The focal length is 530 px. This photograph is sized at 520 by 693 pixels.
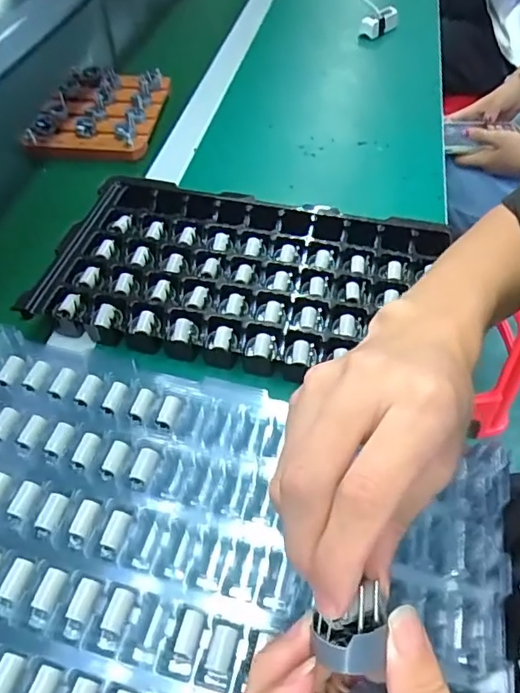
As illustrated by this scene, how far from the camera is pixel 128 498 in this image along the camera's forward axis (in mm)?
318

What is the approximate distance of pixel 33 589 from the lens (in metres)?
0.282

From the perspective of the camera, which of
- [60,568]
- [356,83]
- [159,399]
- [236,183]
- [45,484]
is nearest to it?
[60,568]

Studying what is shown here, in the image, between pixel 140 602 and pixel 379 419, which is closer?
pixel 379 419

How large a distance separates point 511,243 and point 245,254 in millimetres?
233

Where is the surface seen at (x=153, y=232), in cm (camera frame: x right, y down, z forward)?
(-10.3, -11.0, 51.1)

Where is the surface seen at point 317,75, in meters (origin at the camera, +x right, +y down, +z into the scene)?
(0.088, -0.415, 0.815)

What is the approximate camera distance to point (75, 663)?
261 millimetres

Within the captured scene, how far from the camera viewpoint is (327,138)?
2.512 ft

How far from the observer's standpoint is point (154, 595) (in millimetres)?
283

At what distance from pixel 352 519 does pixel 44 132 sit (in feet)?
2.133

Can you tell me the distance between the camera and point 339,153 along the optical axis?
79.7 centimetres

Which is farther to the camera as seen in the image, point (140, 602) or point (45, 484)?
point (45, 484)

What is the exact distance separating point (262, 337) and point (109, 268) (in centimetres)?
15.3

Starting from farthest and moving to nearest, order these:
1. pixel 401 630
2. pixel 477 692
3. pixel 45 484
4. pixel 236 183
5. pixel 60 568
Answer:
pixel 236 183, pixel 45 484, pixel 60 568, pixel 477 692, pixel 401 630

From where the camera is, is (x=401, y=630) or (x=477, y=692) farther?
(x=477, y=692)

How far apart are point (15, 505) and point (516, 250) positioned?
1.136ft

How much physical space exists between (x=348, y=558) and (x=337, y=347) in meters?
0.256

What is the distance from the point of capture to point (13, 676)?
256 mm

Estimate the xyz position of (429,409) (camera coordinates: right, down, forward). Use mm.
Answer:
(59, 22, 183)

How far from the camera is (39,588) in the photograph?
283 millimetres

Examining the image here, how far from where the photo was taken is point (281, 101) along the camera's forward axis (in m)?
0.728
